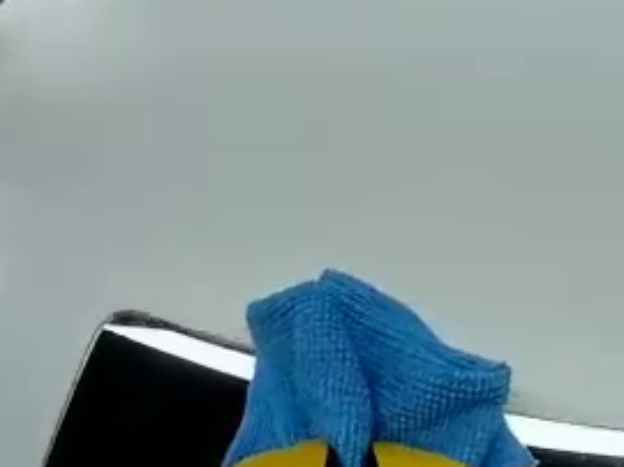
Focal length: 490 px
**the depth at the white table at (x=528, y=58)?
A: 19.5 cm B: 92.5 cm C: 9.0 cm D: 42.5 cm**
A: 19.5 cm

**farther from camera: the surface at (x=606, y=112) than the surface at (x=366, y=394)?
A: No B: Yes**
B: Yes

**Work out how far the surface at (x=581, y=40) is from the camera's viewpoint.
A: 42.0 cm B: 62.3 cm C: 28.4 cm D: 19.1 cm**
D: 19.1 cm

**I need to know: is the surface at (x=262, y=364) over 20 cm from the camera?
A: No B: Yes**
A: No

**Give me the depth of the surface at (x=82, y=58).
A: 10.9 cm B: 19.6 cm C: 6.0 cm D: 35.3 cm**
D: 35.3 cm

